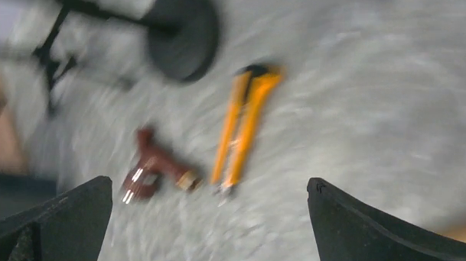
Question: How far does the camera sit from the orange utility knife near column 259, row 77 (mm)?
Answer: 300 mm

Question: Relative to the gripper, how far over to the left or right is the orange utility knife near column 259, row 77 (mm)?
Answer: 39 mm to the right

